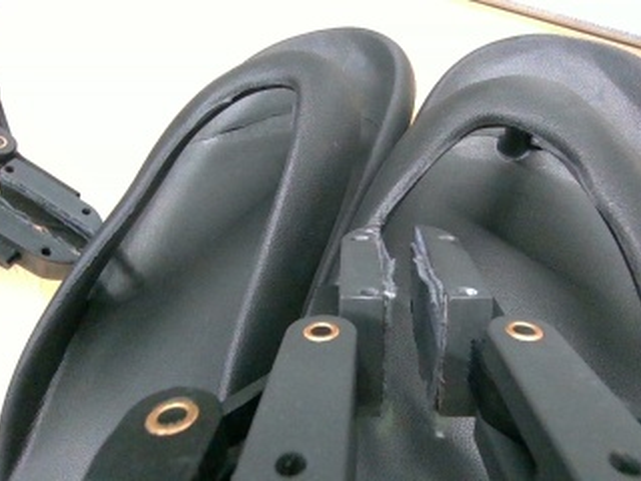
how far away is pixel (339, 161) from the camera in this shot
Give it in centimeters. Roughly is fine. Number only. 12
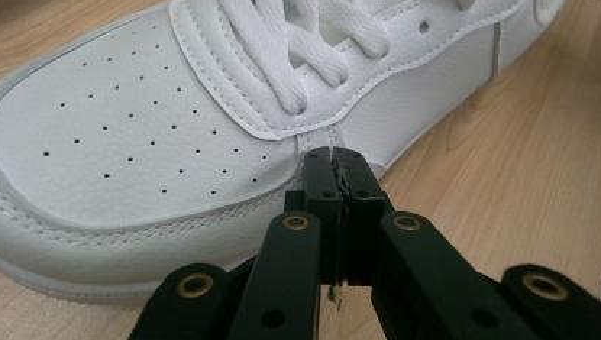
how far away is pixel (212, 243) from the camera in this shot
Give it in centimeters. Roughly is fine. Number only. 10
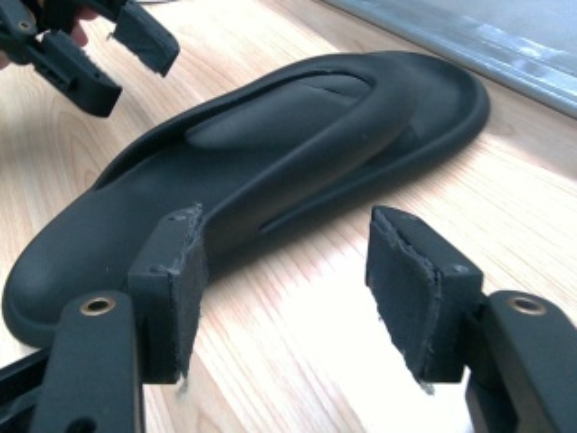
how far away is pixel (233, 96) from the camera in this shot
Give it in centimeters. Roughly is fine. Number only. 20
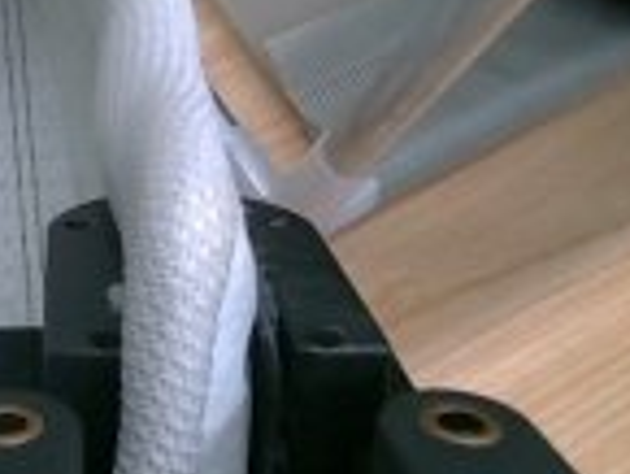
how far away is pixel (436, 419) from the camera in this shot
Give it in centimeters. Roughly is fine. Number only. 8
